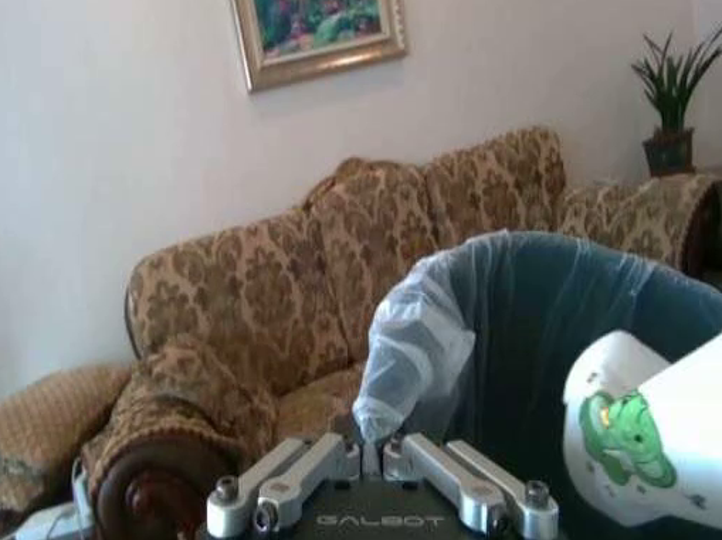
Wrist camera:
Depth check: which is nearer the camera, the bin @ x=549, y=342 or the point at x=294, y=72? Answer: bin @ x=549, y=342
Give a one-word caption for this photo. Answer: Lounge
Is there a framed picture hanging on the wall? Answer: Yes, a framed picture hangs on the wall.
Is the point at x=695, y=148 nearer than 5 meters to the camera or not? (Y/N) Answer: Y.
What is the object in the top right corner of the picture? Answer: It is a potted plant with long, narrow green leaves.
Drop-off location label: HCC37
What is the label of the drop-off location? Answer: The drop-off location label is HCC37.
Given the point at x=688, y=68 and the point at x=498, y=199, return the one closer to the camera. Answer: point at x=498, y=199
